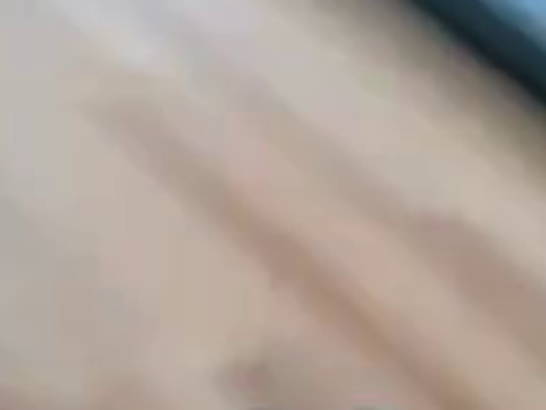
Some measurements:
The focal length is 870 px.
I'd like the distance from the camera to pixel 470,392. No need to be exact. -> Approximately 29 cm.
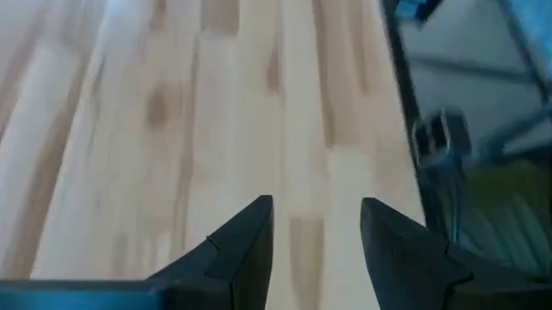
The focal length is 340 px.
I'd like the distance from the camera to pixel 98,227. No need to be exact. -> Approximately 26 cm.
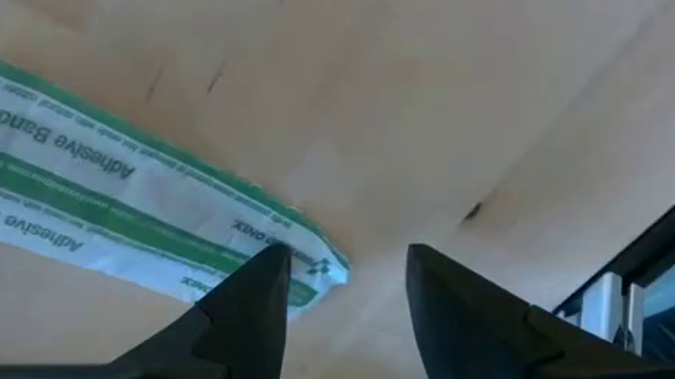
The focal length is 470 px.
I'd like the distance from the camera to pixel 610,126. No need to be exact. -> Approximately 11 cm.
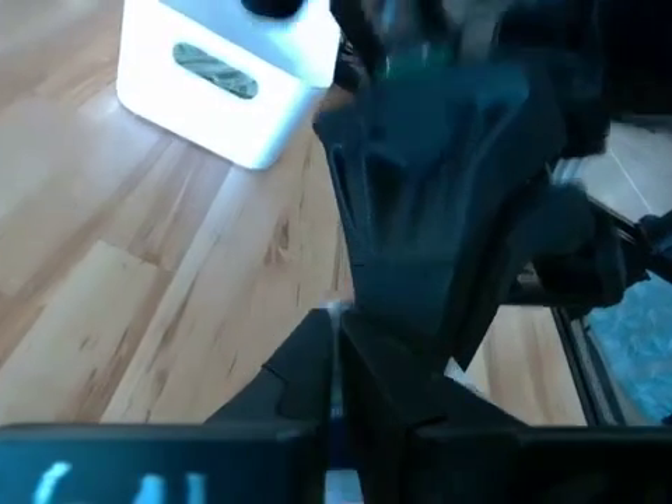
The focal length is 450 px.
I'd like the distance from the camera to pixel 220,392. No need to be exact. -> Approximately 21 cm.
